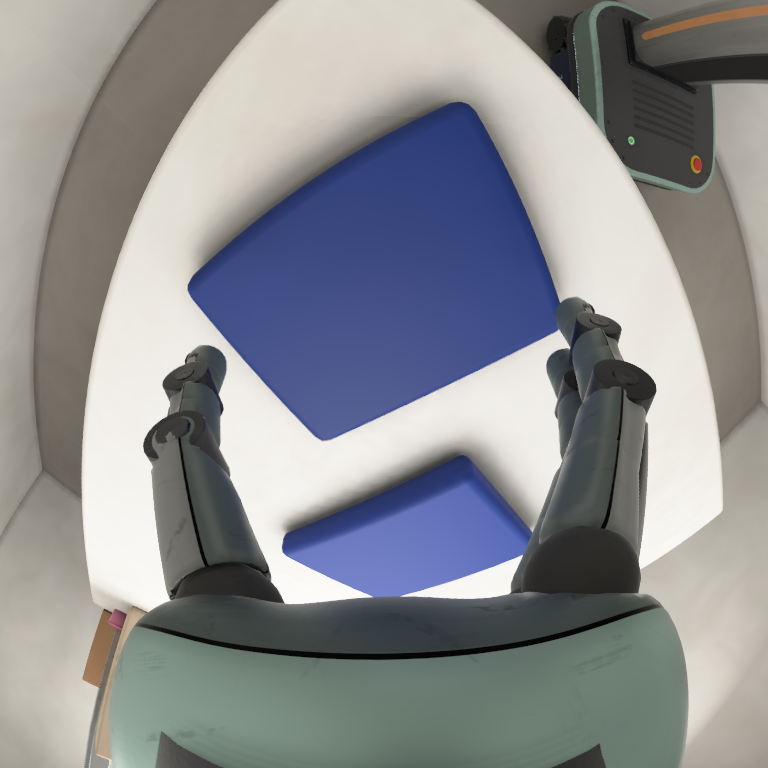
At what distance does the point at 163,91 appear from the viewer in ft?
1.83

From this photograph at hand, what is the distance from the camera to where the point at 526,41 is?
0.51m

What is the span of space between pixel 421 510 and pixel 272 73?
0.31m

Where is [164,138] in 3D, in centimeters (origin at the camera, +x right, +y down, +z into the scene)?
(-62.2, -69.6, 64.6)

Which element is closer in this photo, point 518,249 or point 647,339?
point 518,249

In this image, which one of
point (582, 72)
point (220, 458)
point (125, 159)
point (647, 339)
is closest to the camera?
point (220, 458)

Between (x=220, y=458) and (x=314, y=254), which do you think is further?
(x=314, y=254)

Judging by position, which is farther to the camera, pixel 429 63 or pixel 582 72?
pixel 582 72

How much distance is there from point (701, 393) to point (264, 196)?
40.7cm

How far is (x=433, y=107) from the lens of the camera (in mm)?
131

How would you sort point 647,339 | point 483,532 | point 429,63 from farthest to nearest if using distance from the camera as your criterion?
point 483,532
point 647,339
point 429,63

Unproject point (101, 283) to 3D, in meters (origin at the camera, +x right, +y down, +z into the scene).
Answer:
(-0.999, -0.355, 0.878)

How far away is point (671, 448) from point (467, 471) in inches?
10.22

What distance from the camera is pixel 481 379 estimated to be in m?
0.23

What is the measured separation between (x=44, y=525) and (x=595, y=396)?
111.76 inches

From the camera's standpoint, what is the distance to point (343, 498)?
300 mm

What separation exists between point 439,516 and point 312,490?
115mm

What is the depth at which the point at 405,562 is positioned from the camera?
318 millimetres

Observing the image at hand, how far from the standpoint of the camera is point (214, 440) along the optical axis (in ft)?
0.28

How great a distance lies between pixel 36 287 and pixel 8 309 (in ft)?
0.55

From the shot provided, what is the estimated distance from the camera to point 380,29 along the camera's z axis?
0.10 metres

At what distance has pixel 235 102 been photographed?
12.4cm

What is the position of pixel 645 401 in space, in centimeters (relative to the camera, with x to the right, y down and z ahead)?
(5.9, 0.4, 6.1)
